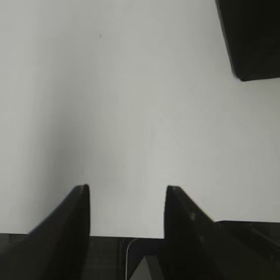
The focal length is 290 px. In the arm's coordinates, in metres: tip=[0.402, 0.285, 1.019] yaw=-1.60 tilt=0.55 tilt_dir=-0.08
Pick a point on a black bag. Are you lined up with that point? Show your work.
Black bag: pixel (266, 40)
Where the gripper would land: (117, 192)
Error right in the image ~ 0.161 m
Error up in the image ~ 0.168 m
Image right, in the arm's axes = (cos(yaw), sin(yaw)) = (cos(-1.60), sin(-1.60)) = (-0.029, -1.000)
Image up, in the arm's axes = (-sin(yaw), cos(yaw)) = (1.000, -0.029)
Move = error right * image right + error up * image up = 0.161 * (-0.029, -1.000) + 0.168 * (1.000, -0.029) = (0.163, -0.166) m
Target = tip + move = (0.402, 0.285) + (0.163, -0.166) = (0.565, 0.119) m
Distance to move = sqrt(0.163**2 + (-0.166)**2) = 0.233 m
Lined up (within 0.02 m)? 0.233 >= 0.02, so no
